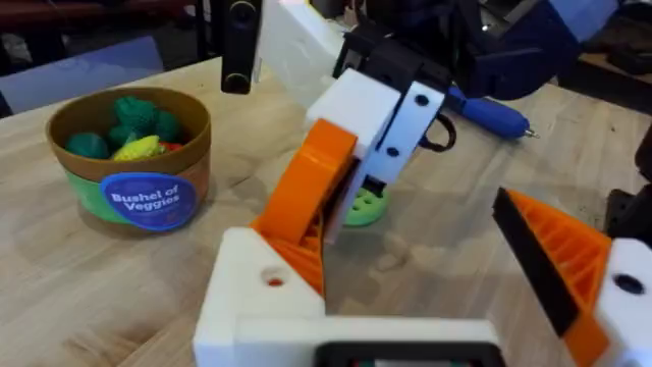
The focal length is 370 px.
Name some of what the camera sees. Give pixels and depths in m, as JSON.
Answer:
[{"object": "bucket", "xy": [130, 168], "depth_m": 0.299}]

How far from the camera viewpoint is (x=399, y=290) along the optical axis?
349 mm

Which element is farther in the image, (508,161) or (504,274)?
(508,161)

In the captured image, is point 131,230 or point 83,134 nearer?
point 83,134

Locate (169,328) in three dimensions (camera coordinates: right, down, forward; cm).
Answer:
(-12.1, 11.2, 29.3)

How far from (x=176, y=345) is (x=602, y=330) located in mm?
274

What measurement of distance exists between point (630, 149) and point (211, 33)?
2.847m

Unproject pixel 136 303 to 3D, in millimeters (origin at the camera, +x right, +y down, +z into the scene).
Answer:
(-155, 96, 306)

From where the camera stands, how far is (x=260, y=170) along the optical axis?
1.533 feet

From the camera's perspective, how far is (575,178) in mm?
542

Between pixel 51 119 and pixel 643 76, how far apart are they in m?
2.137

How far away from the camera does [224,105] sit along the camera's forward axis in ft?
1.930

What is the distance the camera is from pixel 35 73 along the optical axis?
4.106ft

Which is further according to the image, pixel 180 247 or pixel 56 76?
pixel 56 76

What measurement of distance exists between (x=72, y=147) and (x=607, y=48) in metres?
2.175

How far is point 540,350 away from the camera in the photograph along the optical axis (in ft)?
1.042

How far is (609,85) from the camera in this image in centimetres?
165.3

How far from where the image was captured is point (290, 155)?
502mm
